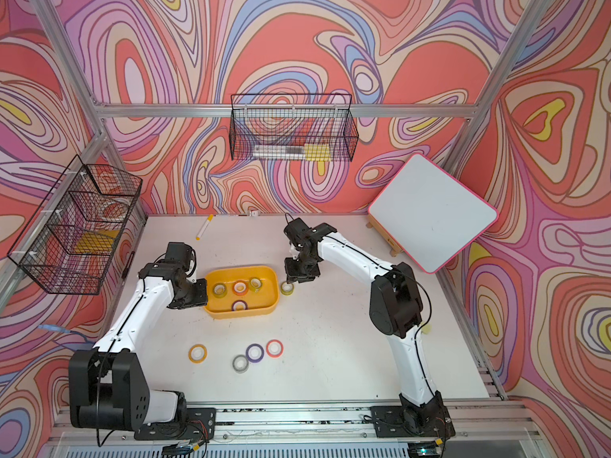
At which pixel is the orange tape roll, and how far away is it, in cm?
(198, 353), 86.8 cm
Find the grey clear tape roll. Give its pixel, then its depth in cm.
(240, 363), 84.5 cm
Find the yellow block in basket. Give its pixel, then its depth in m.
(92, 242), 0.730 m
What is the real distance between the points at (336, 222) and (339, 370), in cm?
57.1
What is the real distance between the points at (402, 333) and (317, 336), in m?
0.359
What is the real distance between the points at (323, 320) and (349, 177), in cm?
55.9
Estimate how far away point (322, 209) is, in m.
1.249
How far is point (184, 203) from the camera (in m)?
1.222
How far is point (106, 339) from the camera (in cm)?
45.1
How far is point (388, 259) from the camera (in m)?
1.096
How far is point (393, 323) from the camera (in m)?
0.567
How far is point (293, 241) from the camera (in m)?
0.819
